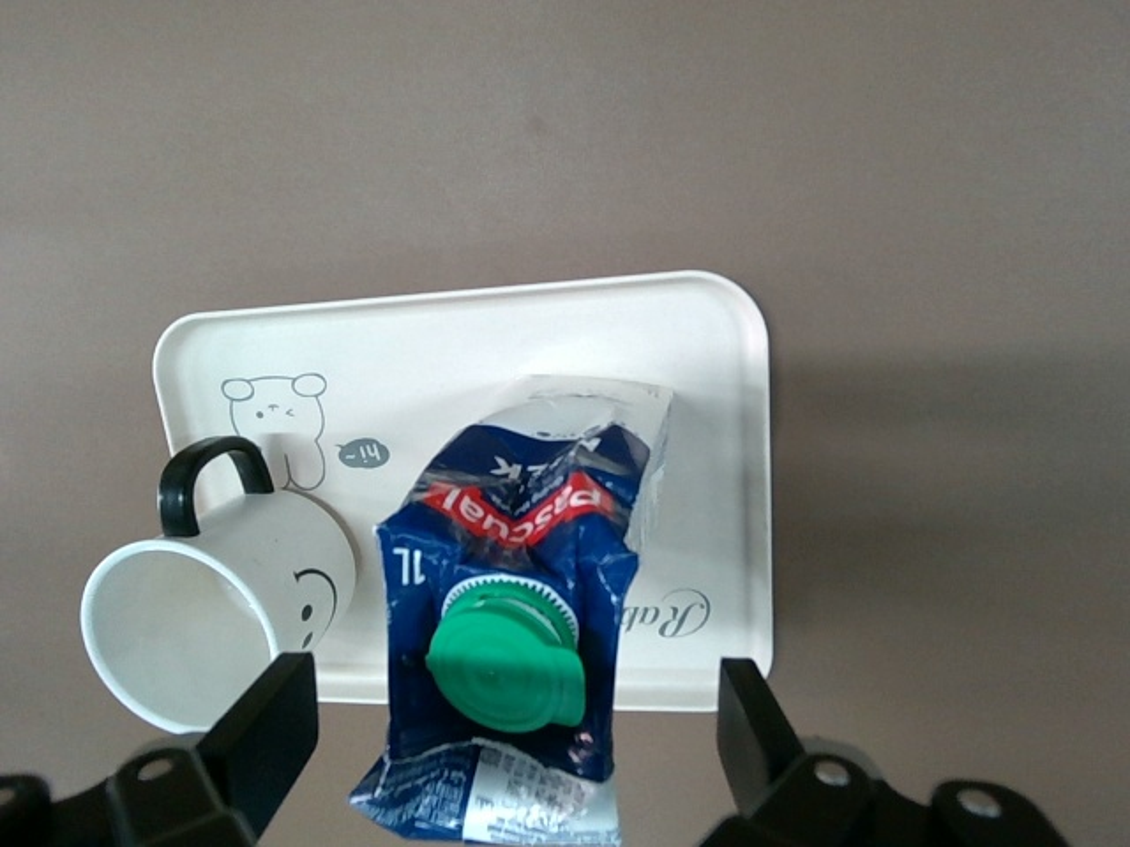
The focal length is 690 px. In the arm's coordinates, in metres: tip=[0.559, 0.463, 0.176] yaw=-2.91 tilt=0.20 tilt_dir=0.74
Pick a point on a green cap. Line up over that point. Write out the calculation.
Green cap: at (511, 664)
Spot straight below the gripper: (524, 674)
Offset right in the image ≈ 0.003 m
Offset up in the image ≈ 0.016 m
Image right, in the arm's axes = (cos(yaw), sin(yaw)) = (cos(-2.91), sin(-2.91)) = (-0.973, -0.230)
Image up, in the arm's axes = (-sin(yaw), cos(yaw)) = (0.230, -0.973)
Move = offset right × image right + offset up × image up = 0.003 × (-0.973, -0.230) + 0.016 × (0.230, -0.973) = (0.001, -0.016) m
Goal = tip + move = (0.559, 0.463) + (0.001, -0.016) = (0.560, 0.447) m
Length of the move = √(0.001² + (-0.016)²) = 0.016 m
Lined up before the move (within 0.02 m)? 0.016 < 0.02, so yes
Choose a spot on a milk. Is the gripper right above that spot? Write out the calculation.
Milk: at (521, 528)
Spot straight below the gripper: (524, 674)
Offset right in the image ≈ -0.001 m
Offset up in the image ≈ 0.034 m
Image right, in the arm's axes = (cos(yaw), sin(yaw)) = (cos(-2.91), sin(-2.91)) = (-0.973, -0.230)
Image up, in the arm's axes = (-sin(yaw), cos(yaw)) = (0.230, -0.973)
Move = offset right × image right + offset up × image up = -0.001 × (-0.973, -0.230) + 0.034 × (0.230, -0.973) = (0.009, -0.033) m
Goal = tip + move = (0.559, 0.463) + (0.009, -0.033) = (0.568, 0.430) m
Length of the move = √(0.009² + (-0.033)²) = 0.034 m
Lined up (within 0.02 m)? 0.034 ≥ 0.02, so no
